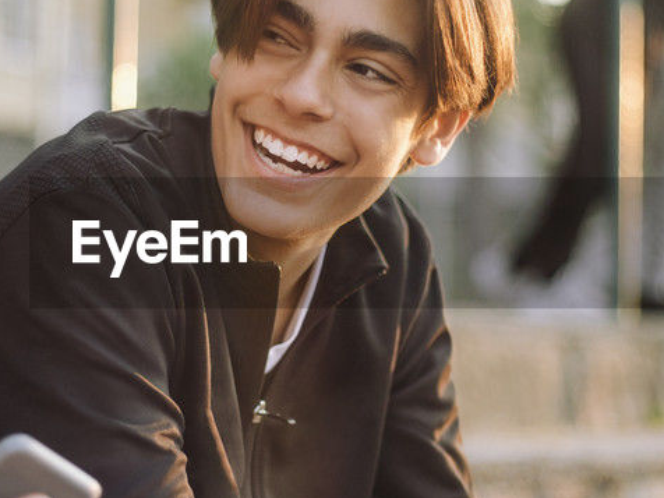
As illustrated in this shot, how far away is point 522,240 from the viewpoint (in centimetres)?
551

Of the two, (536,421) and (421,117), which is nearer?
(421,117)

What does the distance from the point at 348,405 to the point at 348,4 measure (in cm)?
45

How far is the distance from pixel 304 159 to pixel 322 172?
0.03m

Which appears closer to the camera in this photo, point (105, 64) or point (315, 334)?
point (315, 334)

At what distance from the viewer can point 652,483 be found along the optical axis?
3.41 metres

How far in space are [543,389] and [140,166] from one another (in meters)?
2.59

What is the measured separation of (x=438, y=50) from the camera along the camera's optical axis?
1788mm

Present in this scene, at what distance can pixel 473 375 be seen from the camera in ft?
12.6

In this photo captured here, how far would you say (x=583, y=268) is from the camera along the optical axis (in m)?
5.09

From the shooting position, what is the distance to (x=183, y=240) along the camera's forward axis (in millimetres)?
1646

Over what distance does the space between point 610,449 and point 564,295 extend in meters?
1.84

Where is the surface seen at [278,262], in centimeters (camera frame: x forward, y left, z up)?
(177, 6, -2)

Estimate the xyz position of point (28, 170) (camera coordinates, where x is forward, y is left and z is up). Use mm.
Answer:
(1639, 312, 80)

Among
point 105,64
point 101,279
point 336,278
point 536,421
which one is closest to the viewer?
point 101,279

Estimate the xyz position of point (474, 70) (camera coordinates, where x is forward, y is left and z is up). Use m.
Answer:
(1.85, -0.16, 0.21)

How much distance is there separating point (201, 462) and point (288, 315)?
10.3 inches

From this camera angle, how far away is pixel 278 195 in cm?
173

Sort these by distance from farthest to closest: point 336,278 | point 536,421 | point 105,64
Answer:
point 536,421 → point 105,64 → point 336,278

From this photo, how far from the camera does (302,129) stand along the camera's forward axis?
1744 mm

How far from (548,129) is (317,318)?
1338cm

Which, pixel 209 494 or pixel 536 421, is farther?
pixel 536 421

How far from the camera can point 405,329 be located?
1929 mm
